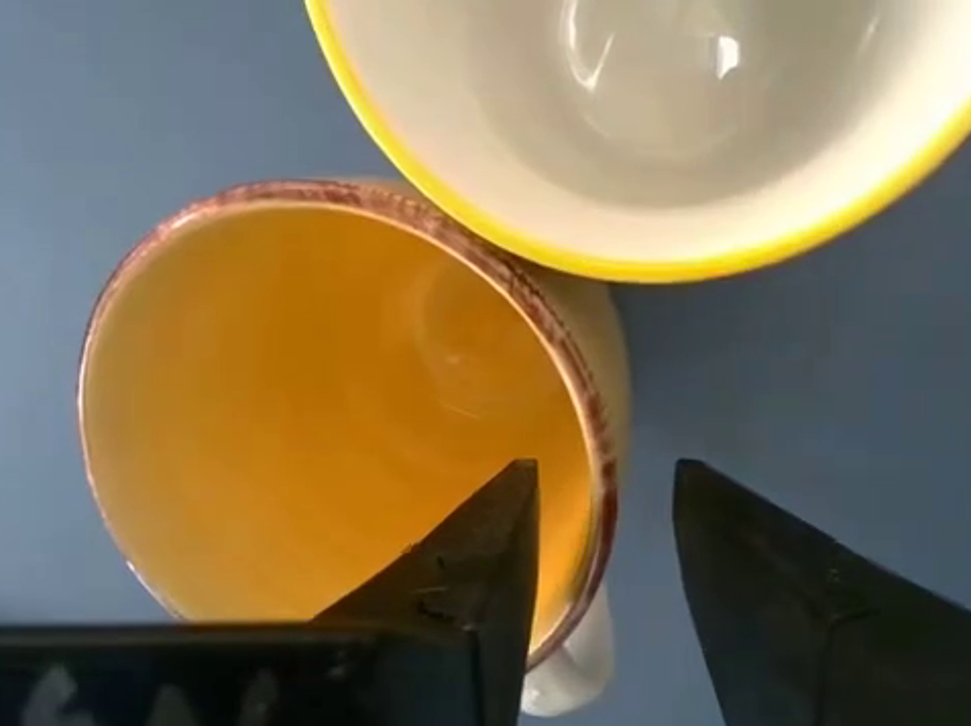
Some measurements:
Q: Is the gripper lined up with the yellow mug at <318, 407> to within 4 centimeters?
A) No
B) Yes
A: A
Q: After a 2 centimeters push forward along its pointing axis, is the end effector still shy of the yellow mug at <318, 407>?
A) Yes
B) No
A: A
